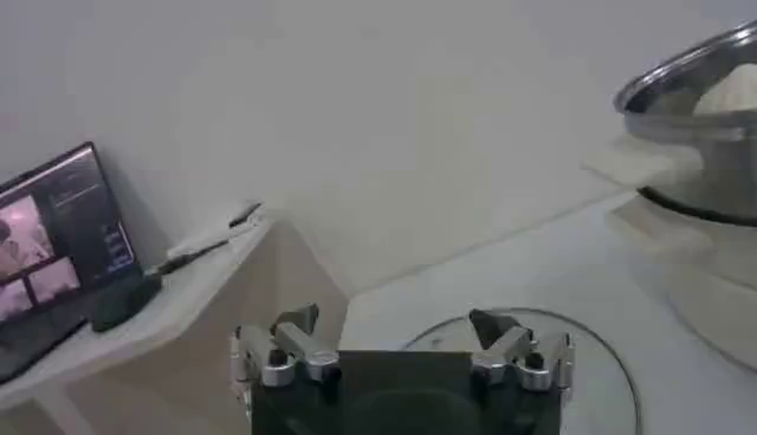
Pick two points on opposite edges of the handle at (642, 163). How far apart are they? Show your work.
Actual size ~ 8.0 cm
Edges: (590, 154), (698, 173)
Size in the image = sqrt((698 - 590)**2 + (173 - 154)**2) = 110 px
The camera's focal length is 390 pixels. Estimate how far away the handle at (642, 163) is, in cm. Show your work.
Depth = focal length * actual size / size in the image = 390 * 8.0 / 110 = 28.4 cm
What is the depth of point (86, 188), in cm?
68.5
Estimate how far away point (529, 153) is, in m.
0.642
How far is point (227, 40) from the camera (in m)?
0.622
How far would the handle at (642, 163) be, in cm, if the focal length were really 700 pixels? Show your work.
Depth = focal length * actual size / size in the image = 700 * 8.0 / 110 = 50.9 cm
